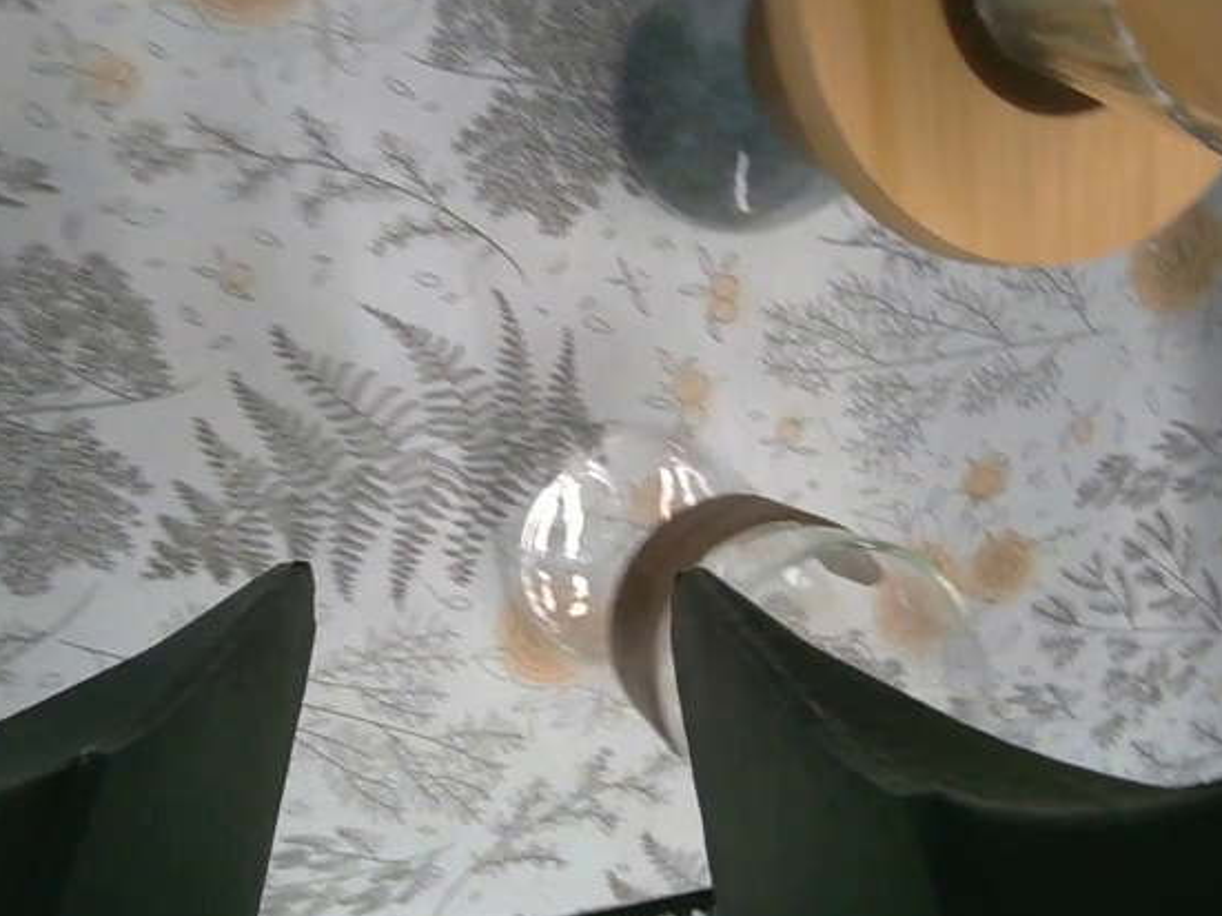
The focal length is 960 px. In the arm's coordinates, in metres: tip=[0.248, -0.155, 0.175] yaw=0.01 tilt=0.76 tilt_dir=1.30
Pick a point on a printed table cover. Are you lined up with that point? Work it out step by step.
Printed table cover: at (127, 265)
Where the gripper would land, going straight down: (369, 447)
Error right in the image: about -0.071 m
Error up in the image: about 0.058 m
Image right, in the arm's axes = (cos(yaw), sin(yaw)) = (cos(0.01), sin(0.01)) = (1.000, 0.010)
Image up, in the arm's axes = (-sin(yaw), cos(yaw)) = (-0.010, 1.000)
Move = error right * image right + error up * image up = -0.071 * (1.000, 0.010) + 0.058 * (-0.010, 1.000) = (-0.072, 0.057) m
Goal = tip + move = (0.248, -0.155) + (-0.072, 0.057) = (0.176, -0.098) m
Distance to move = sqrt((-0.072)^2 + 0.057^2) = 0.092 m
Lined up (within 0.02 m)? 0.092 >= 0.02, so no
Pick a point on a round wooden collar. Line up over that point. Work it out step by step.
Round wooden collar: at (1016, 174)
Where the gripper would land, going straight down: (369, 447)
Error right in the image: about 0.116 m
Error up in the image: about 0.070 m
Image right, in the arm's axes = (cos(yaw), sin(yaw)) = (cos(0.01), sin(0.01)) = (1.000, 0.010)
Image up, in the arm's axes = (-sin(yaw), cos(yaw)) = (-0.010, 1.000)
Move = error right * image right + error up * image up = 0.116 * (1.000, 0.010) + 0.070 * (-0.010, 1.000) = (0.115, 0.071) m
Goal = tip + move = (0.248, -0.155) + (0.115, 0.071) = (0.363, -0.084) m
Distance to move = sqrt(0.115^2 + 0.071^2) = 0.135 m
Lined up to begin with (within 0.02 m)? 0.135 >= 0.02, so no
